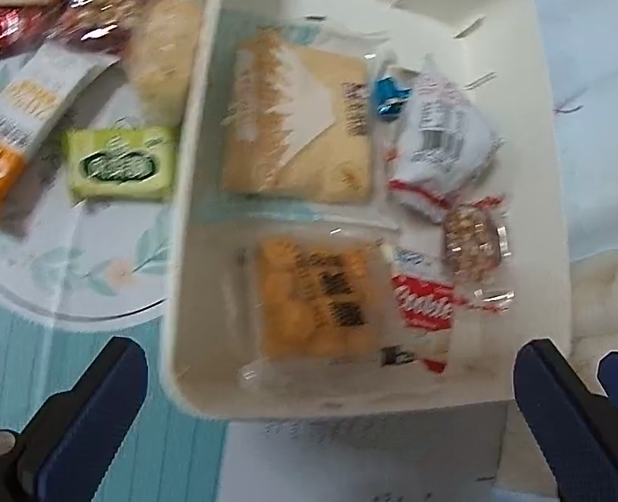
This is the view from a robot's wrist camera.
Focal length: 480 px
Of the spot at 388,215 and the spot at 108,441, the more distant from the viewpoint is the spot at 388,215.
Of the spot at 7,404 and the spot at 410,115, the more distant from the viewpoint is the spot at 410,115.
Of the spot at 448,203 and the spot at 559,412, the more distant from the viewpoint is the spot at 448,203.
The segment joining the spot at 7,404 and the spot at 559,412 has a length of 0.274 m.
The scene depth at the spot at 378,47 is 0.335 m.
Measured point to point, the spot at 448,203 and the spot at 378,47 are 0.127 m apart.
